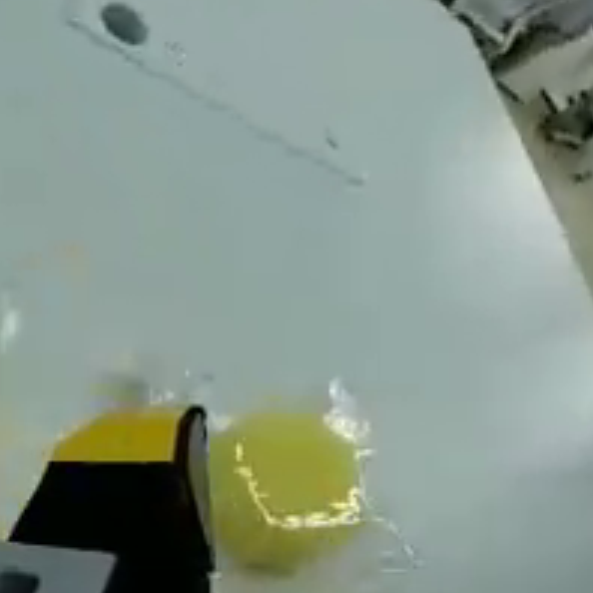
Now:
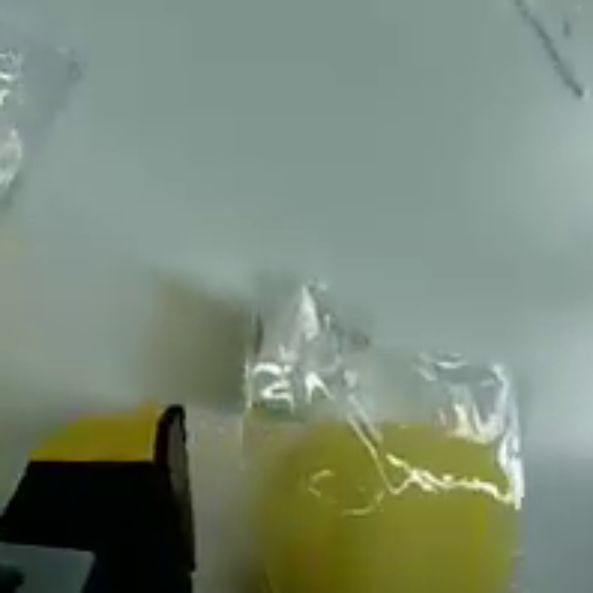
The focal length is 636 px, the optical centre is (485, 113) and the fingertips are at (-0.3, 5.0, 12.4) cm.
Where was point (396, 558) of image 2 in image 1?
[261, 523]
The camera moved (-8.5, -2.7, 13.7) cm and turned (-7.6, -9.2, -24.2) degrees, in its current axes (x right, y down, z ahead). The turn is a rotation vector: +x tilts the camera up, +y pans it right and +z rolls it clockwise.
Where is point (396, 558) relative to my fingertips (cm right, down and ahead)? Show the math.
Same point in image 1: (261, 523)
Lens distortion: too large to triangulate
Estimated depth ≈ 13.0 cm
Right of the camera ≈ -2.2 cm
Down from the camera ≈ 11.2 cm
Offset = (right, down, depth) − fingertips = (-2.2, 11.2, 13.0) − (-0.3, 5.0, 12.4) = (-1.9, 6.2, 0.6) cm
Between the fingers? no
